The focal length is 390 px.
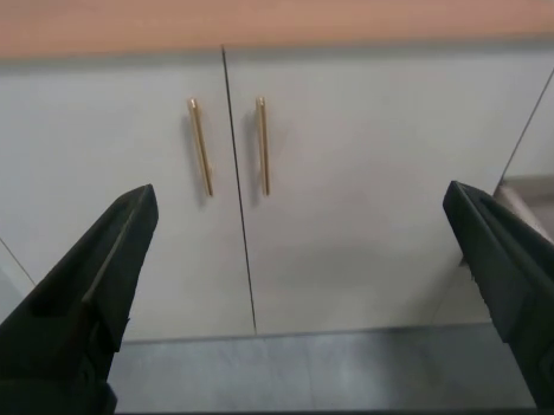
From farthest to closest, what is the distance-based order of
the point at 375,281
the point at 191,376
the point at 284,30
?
the point at 191,376 → the point at 375,281 → the point at 284,30

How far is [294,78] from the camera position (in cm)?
44.2

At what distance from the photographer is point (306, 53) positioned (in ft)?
1.39

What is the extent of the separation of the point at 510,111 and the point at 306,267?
394mm

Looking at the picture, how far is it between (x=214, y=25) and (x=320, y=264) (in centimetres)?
43.3

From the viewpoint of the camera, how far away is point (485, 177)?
1.898 feet

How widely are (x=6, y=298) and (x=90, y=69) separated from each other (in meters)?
0.48

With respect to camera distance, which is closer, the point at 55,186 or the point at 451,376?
the point at 55,186

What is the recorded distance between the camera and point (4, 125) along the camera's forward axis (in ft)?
1.51

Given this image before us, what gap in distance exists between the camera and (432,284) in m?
0.77

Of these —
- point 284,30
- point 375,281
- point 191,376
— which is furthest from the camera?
point 191,376

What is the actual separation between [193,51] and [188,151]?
0.13 m

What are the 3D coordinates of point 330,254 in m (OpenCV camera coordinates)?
(0.093, 0.082, 0.672)

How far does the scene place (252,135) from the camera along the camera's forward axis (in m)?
0.49

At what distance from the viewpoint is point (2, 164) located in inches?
19.72

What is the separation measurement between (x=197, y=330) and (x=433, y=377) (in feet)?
1.85

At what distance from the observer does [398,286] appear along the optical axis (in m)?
0.76

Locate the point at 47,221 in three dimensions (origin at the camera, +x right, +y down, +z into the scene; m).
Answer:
(-0.346, 0.021, 0.575)

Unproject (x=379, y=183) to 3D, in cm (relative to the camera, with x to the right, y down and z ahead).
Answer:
(15.0, -3.5, 56.7)

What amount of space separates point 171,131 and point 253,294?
1.244 feet

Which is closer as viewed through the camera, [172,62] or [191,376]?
[172,62]

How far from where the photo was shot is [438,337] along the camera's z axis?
3.162 feet
